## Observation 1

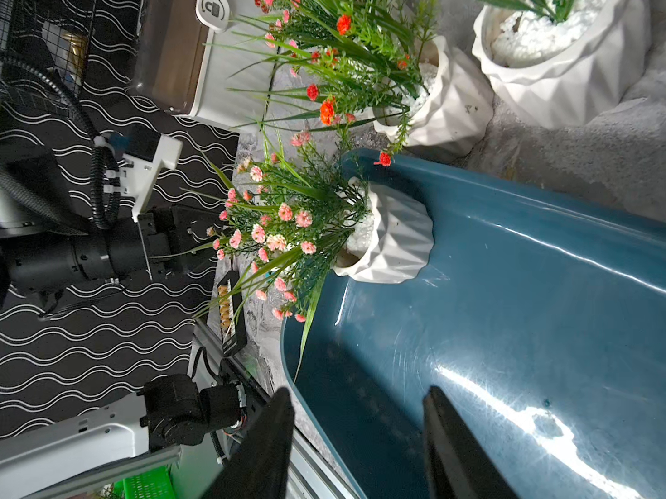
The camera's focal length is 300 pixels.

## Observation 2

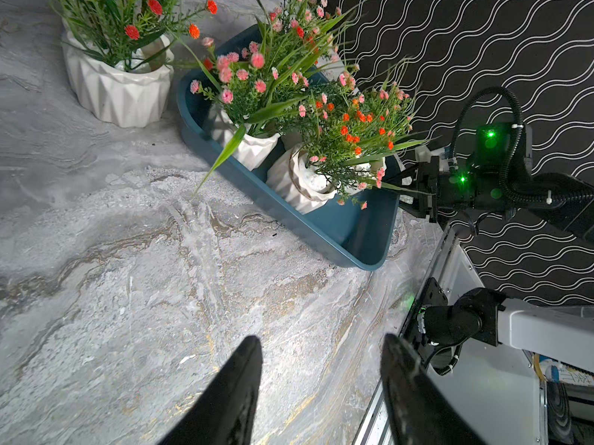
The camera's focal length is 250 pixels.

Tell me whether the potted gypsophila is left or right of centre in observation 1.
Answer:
right
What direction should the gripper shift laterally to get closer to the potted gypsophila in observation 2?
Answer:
left
